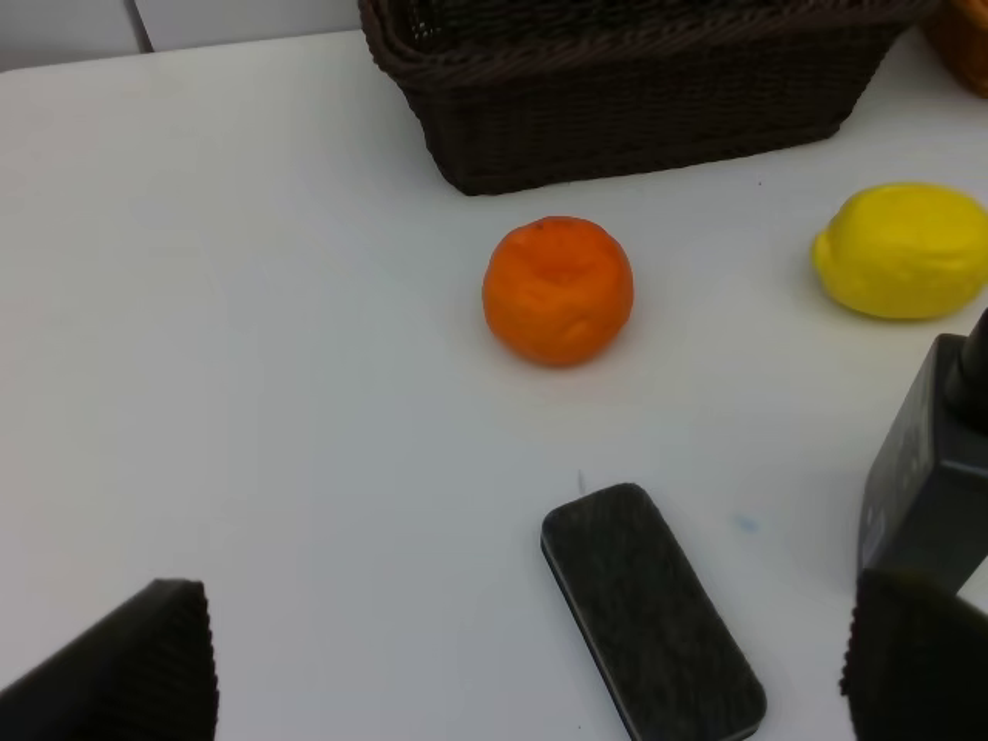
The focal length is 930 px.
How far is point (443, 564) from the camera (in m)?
0.43
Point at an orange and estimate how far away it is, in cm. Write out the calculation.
Pixel: (558, 292)
Opposite edges: (482, 292), (633, 292)
Span in the image = 633 - 482 = 151 px
Physical span ≈ 7.7 cm
Depth = focal length × physical span / span in the image = 930 × 7.7 / 151 = 47.4 cm
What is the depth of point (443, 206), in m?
0.58
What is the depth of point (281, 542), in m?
0.44
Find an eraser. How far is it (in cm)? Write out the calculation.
Pixel: (649, 610)
Opposite edges: (589, 652), (708, 596)
Span in the image = √((708 - 589)² + (652 - 596)²) = 132 px
Physical span ≈ 5.7 cm
Depth = focal length × physical span / span in the image = 930 × 5.7 / 132 = 40.2 cm
